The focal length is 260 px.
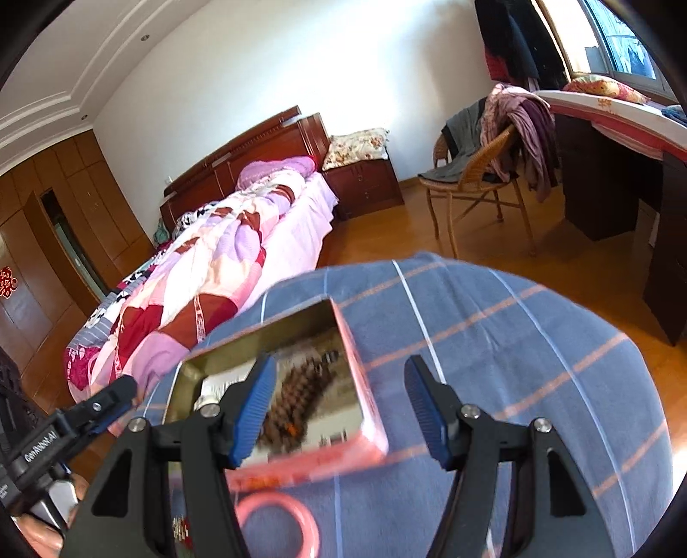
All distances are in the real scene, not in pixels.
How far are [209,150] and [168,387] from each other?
2.675 m

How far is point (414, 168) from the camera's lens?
82.99 inches

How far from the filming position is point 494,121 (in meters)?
0.663

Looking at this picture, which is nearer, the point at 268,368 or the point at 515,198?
the point at 268,368

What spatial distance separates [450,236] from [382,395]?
98.2cm

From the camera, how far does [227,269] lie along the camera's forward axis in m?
0.757

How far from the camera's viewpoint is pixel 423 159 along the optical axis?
2043 mm

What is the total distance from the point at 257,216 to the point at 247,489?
3.501 feet

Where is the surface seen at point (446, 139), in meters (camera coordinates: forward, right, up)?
(1.115, 0.578, 0.800)

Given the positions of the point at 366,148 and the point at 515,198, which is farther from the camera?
the point at 366,148

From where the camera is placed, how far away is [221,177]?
217.3 cm

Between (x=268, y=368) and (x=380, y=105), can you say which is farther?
(x=380, y=105)

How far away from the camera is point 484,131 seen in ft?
2.412

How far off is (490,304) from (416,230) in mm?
1499

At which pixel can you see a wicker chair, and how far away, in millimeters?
(473,179), 829 millimeters

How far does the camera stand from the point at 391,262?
31.7 cm

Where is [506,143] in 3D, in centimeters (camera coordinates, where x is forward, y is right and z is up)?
(66.2, 59.8, 52.2)

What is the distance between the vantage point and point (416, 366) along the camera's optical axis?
0.343ft
